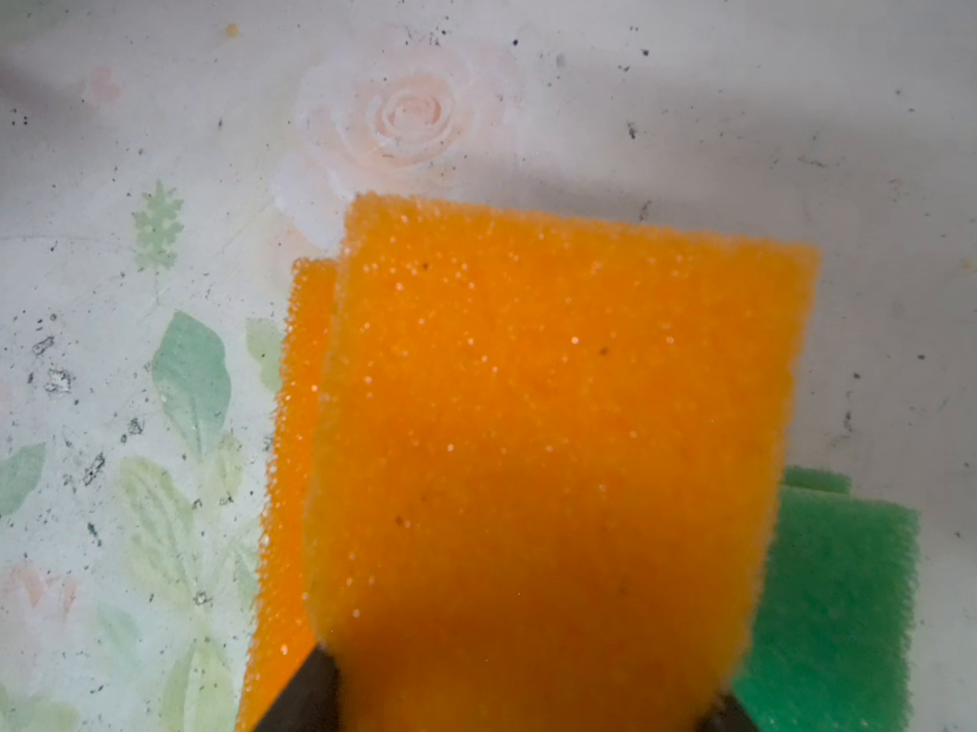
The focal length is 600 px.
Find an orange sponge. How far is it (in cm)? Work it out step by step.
Position in the image: (557, 390)
Opposite edges: (307, 504), (762, 561)
Apparent size = sqrt((762 - 307)^2 + (561 - 504)^2) = 459 px
Real size: about 6.4 cm
Distance from the camera = focal length * real size / apparent size = 600 * 6.4 / 459 = 8.4 cm
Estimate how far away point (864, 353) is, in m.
0.213
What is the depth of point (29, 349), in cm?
23.8
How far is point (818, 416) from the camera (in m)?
0.211
